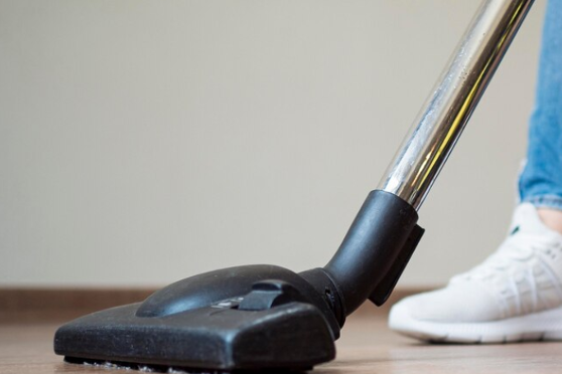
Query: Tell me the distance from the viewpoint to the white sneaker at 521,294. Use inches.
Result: 57.2 in
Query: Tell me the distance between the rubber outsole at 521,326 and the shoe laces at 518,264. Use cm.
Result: 6.9 cm
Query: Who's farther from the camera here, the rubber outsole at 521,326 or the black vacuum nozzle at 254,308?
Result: the rubber outsole
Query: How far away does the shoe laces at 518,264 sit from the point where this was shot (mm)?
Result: 1467 mm
